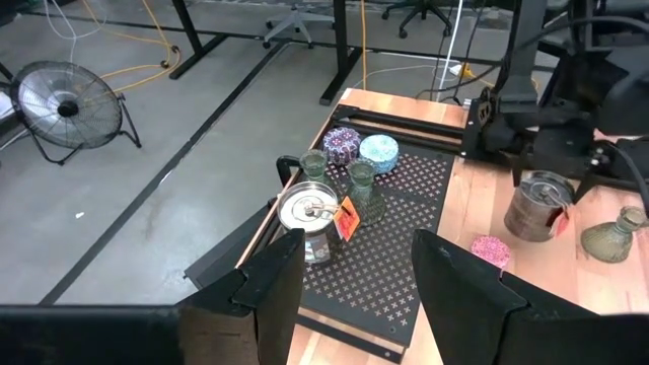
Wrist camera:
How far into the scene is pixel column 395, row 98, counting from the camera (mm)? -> Pixel column 395, row 98 lies at roughly 887 millimeters from the camera.
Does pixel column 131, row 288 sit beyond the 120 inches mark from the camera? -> No.
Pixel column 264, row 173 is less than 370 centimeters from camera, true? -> Yes.
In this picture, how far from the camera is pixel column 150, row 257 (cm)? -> In this image, the depth of pixel column 150, row 257 is roughly 159.7 centimeters.
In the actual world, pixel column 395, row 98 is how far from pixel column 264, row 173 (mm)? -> The vector from pixel column 395, row 98 to pixel column 264, row 173 has a length of 1166 millimeters.
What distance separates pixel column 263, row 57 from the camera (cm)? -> Pixel column 263, row 57 is at a depth of 278.6 centimeters.
